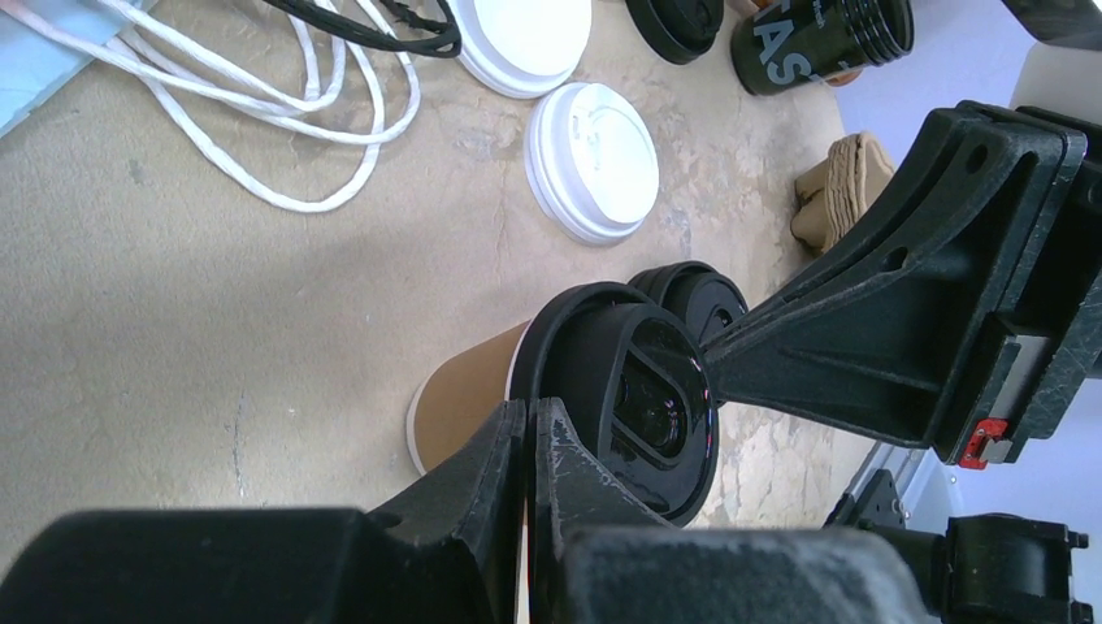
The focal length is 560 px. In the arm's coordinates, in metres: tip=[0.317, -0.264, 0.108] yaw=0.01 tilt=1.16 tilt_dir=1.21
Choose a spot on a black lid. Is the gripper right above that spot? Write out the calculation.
Black lid: at (679, 38)
Spot straight below the gripper: (378, 416)
Error right in the image ≈ 0.186 m
Error up in the image ≈ 0.256 m
Image right, in the arm's axes = (cos(yaw), sin(yaw)) = (cos(0.01), sin(0.01)) = (1.000, 0.010)
Image up, in the arm's axes = (-sin(yaw), cos(yaw)) = (-0.010, 1.000)
Move = error right × image right + error up × image up = 0.186 × (1.000, 0.010) + 0.256 × (-0.010, 1.000) = (0.183, 0.258) m
Target = tip + move = (0.317, -0.264) + (0.183, 0.258) = (0.500, -0.006) m
Length of the move = √(0.183² + 0.258²) = 0.316 m
Lined up (within 0.02 m)? 0.316 ≥ 0.02, so no
